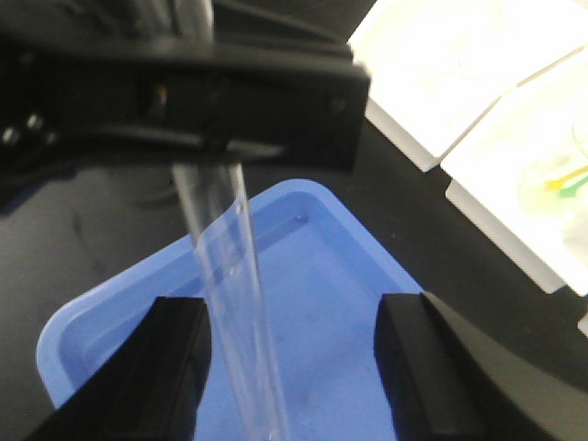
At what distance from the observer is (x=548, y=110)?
0.472 m

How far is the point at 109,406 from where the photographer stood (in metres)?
0.077

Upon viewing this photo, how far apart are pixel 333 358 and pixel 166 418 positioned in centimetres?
30.9

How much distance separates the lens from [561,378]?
1.255 ft

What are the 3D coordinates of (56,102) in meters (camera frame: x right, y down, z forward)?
(-0.042, -0.019, 0.082)

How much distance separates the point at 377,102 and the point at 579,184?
0.199 m

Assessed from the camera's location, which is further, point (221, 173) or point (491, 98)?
point (491, 98)

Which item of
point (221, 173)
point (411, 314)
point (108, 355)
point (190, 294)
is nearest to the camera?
point (411, 314)

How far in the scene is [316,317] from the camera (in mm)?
387

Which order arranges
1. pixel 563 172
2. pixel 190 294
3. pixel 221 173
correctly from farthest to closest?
pixel 563 172, pixel 190 294, pixel 221 173

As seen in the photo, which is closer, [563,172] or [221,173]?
[221,173]

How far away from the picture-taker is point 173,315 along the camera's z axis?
0.343 ft

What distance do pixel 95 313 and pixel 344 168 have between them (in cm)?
30.9

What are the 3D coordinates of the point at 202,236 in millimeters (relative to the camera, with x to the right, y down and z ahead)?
(-26, 8, 133)

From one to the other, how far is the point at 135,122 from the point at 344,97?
0.040 metres

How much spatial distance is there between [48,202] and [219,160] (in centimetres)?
39.2

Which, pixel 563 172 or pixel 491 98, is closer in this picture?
pixel 491 98

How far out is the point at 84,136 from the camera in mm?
85

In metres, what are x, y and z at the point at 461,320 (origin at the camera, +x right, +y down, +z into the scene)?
(0.035, 0.023, 0.095)

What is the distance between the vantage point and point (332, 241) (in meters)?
0.410

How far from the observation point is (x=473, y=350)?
8.3cm

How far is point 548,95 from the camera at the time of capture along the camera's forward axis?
0.464 meters

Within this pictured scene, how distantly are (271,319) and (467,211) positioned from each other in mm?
220
